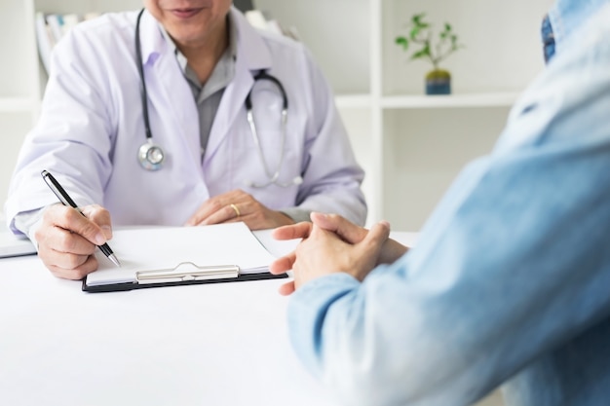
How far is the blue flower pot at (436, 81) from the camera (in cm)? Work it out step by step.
Endpoints: (438, 68), (438, 94)
Actual size ~ 8.4 cm
Size in pixels = 94 - 68 = 26 px
Focal length ~ 840 px
Distance from the camera = focal length * actual size / size in pixels = 840 * 8.4 / 26 = 271.4 cm
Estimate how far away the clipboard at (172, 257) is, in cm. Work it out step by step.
Endpoints: (82, 290), (285, 273)
Actual size ~ 29.0 cm
Size in pixels = sqrt((285 - 82)**2 + (290 - 273)**2) = 204 px
Distance from the camera = focal length * actual size / size in pixels = 840 * 29.0 / 204 = 119.4 cm
